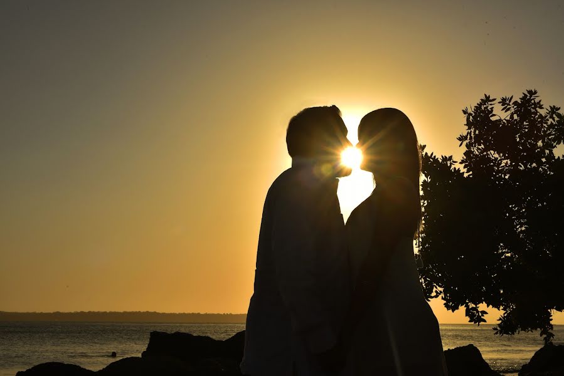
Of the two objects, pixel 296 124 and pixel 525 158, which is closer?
pixel 296 124

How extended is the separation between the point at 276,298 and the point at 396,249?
2.78 feet

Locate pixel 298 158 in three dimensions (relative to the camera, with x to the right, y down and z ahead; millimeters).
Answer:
(106, -190, 4020)

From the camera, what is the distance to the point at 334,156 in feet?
13.2

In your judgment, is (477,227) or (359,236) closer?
(359,236)

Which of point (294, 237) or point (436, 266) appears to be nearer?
point (294, 237)

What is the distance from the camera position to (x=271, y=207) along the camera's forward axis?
3984 mm

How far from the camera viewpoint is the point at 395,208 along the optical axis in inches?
156

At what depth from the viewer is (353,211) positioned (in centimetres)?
426

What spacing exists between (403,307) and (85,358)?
72.5 meters

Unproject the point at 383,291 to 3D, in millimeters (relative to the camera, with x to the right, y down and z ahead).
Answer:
(640, 653, 3906)

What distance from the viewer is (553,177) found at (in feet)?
64.2

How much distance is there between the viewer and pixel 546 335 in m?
20.0

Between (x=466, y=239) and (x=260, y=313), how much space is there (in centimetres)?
1654

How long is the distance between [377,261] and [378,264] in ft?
0.07

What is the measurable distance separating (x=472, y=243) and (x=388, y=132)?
16039 millimetres

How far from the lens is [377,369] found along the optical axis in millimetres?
3830

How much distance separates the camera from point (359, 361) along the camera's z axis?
3.85m

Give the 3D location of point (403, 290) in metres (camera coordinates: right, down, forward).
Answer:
(0.77, 0.65, 3.92)

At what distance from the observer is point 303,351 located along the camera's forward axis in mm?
3701

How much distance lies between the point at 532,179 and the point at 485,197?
62.5 inches
